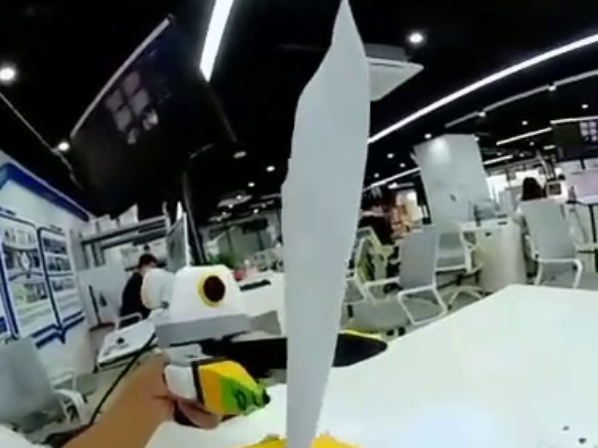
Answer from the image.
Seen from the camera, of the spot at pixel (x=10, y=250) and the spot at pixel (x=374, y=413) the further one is the spot at pixel (x=10, y=250).
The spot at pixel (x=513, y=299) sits 0.74 m from the camera.
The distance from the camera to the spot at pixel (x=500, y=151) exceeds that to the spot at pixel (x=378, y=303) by 2.51 m.
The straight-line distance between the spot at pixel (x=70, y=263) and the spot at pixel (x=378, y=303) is 3.77 m.
